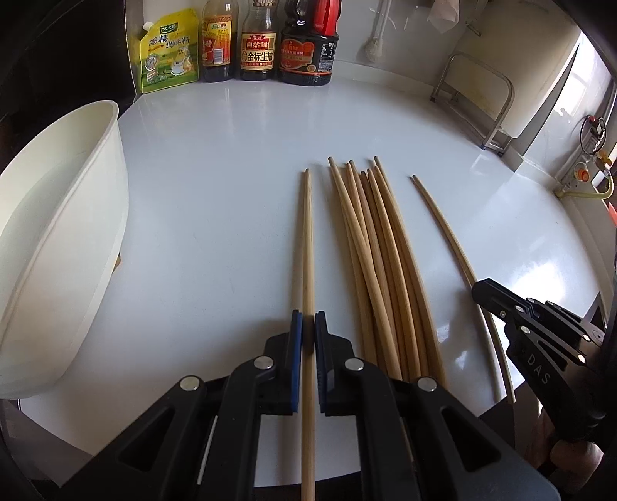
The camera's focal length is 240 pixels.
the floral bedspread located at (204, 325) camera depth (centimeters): Floral bedspread not found.
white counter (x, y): (231, 192)
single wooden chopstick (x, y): (306, 238)
